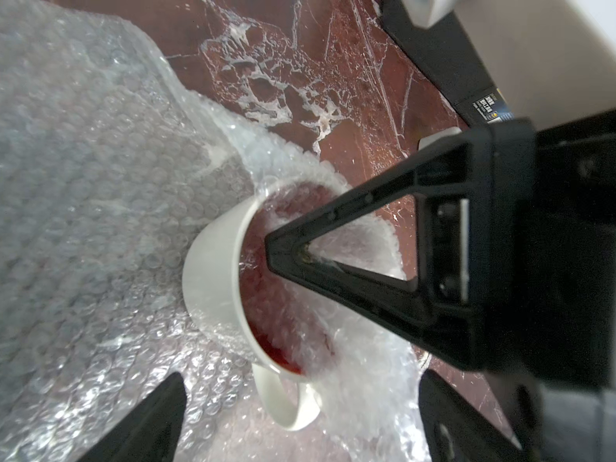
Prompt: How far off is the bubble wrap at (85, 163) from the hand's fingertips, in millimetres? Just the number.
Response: 152

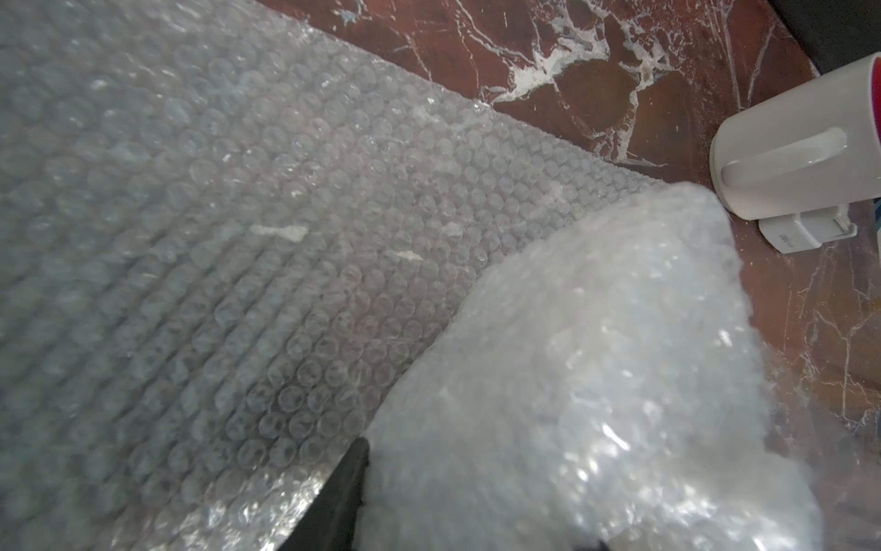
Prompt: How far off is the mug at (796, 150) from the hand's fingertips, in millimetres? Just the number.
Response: 266

